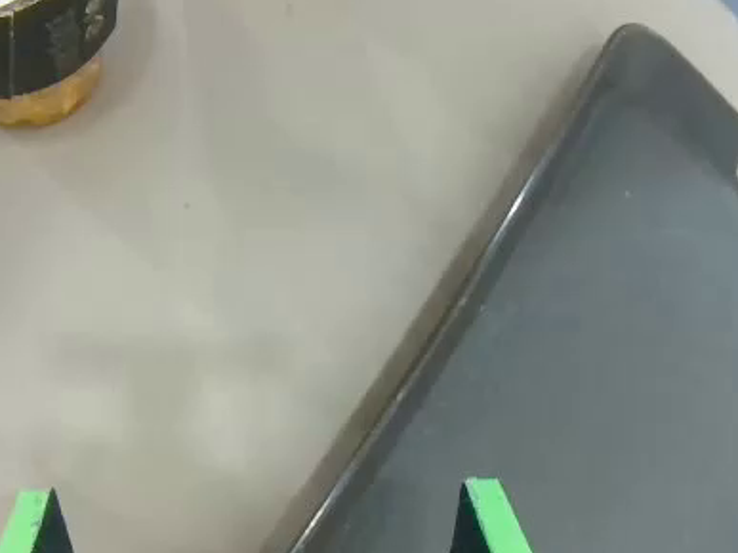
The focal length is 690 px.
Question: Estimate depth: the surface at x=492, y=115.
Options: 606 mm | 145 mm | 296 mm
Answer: 296 mm

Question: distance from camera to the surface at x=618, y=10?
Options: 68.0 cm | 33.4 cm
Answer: 33.4 cm

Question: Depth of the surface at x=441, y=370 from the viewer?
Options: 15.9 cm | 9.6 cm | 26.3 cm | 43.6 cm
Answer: 26.3 cm

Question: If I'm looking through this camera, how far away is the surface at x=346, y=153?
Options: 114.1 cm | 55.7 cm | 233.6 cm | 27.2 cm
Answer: 27.2 cm

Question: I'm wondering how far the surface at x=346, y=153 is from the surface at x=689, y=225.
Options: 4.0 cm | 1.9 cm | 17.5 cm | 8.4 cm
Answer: 17.5 cm

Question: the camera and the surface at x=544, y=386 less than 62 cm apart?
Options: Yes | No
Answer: Yes

